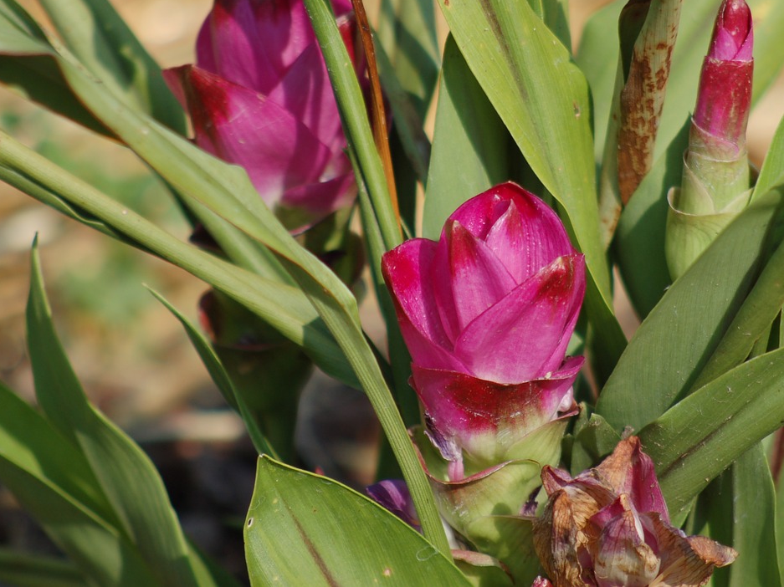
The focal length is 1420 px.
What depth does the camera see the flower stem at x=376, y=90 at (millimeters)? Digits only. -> 472
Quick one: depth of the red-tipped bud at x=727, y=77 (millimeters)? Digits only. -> 447
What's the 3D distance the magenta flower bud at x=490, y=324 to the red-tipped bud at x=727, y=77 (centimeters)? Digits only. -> 11.0
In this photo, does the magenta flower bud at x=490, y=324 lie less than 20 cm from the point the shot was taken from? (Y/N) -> N
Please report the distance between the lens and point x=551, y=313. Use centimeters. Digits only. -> 42.4
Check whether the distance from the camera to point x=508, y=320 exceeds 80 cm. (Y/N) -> N
